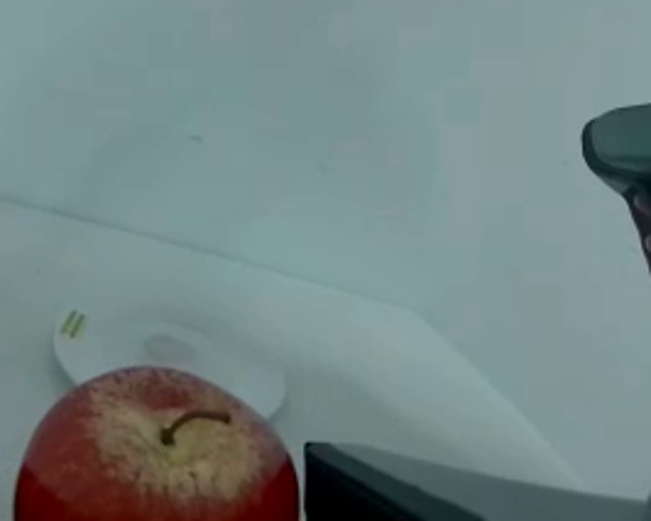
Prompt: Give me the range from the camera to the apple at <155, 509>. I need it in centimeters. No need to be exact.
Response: 5 centimeters

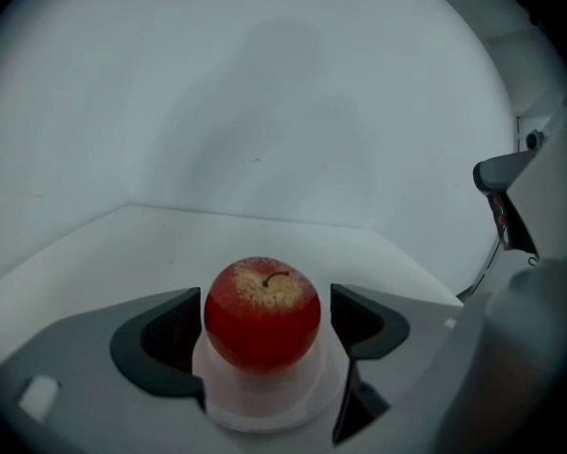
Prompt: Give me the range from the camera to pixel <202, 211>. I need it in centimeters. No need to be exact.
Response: 36 centimeters

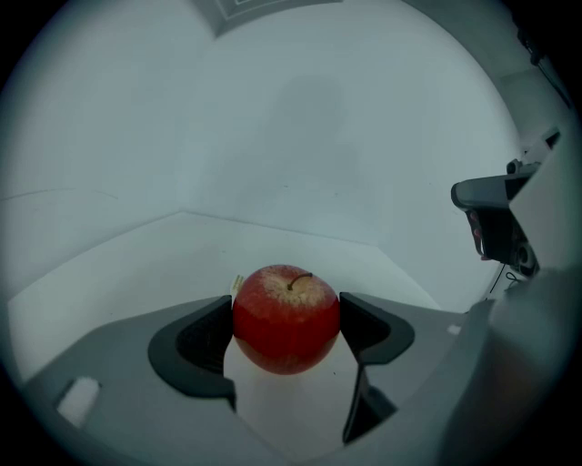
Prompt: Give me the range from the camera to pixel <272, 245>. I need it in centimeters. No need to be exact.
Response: 36 centimeters

